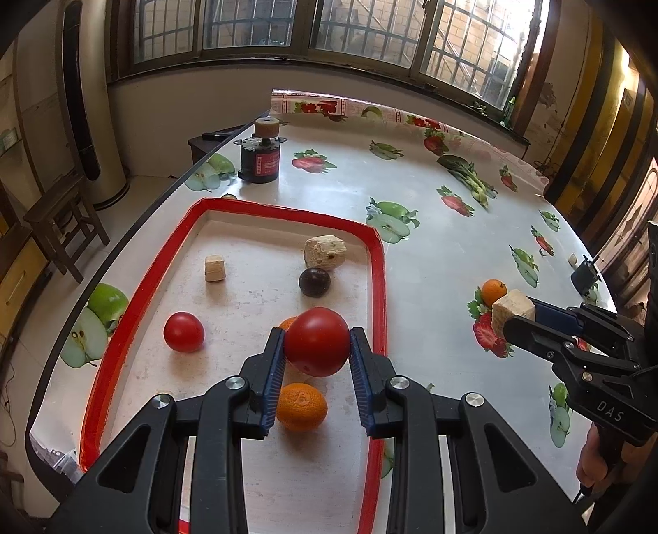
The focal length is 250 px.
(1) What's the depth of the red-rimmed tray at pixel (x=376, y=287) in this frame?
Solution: 229 mm.
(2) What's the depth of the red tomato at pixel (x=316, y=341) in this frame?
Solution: 106 mm.
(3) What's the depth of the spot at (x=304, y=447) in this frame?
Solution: 148 mm.
